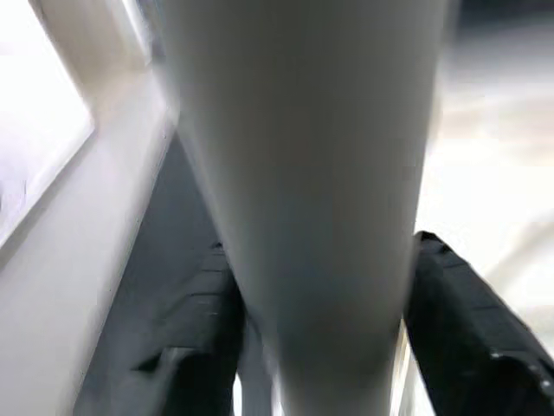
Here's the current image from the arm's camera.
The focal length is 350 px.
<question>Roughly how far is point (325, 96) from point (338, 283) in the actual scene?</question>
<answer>About 0.029 m</answer>
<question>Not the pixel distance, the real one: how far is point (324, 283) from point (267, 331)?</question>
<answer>About 0.018 m</answer>
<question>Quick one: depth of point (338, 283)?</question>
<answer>About 0.056 m</answer>
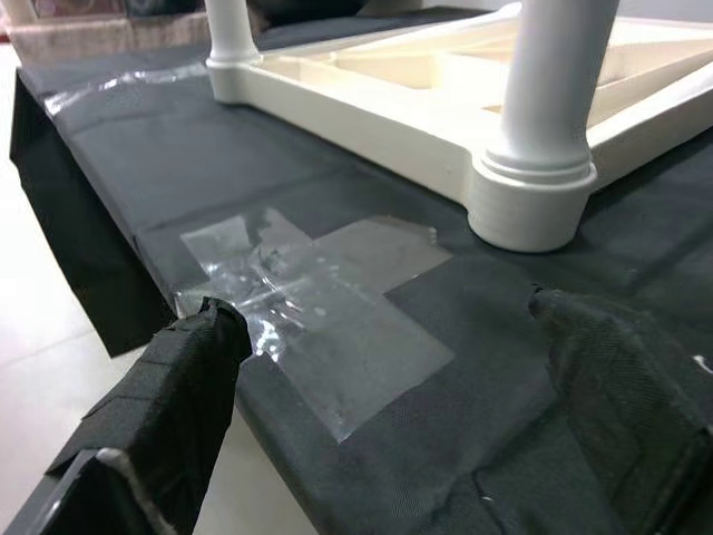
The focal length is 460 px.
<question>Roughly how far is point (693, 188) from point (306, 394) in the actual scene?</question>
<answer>About 0.258 m</answer>
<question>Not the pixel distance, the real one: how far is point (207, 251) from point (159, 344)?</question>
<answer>About 0.166 m</answer>
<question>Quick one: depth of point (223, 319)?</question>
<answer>About 0.092 m</answer>
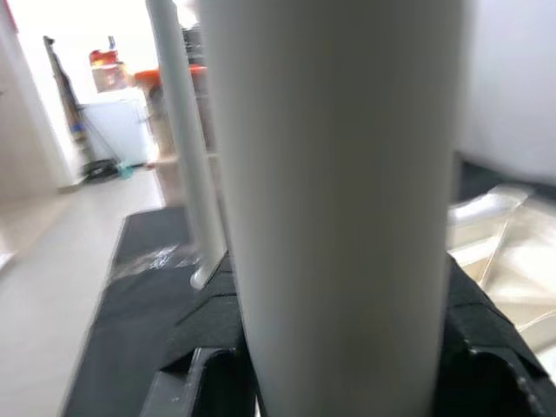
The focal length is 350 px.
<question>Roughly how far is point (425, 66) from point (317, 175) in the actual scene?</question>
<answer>About 0.020 m</answer>
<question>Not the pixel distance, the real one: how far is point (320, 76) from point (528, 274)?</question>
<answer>About 0.437 m</answer>
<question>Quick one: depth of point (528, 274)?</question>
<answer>About 0.380 m</answer>
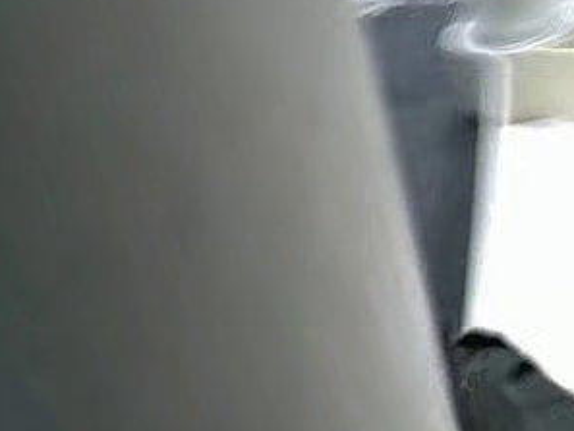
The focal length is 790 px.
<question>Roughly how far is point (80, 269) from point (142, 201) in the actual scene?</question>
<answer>About 0.005 m</answer>
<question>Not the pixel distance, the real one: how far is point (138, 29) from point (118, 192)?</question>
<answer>About 0.009 m</answer>
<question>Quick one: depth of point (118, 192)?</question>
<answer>About 0.042 m</answer>
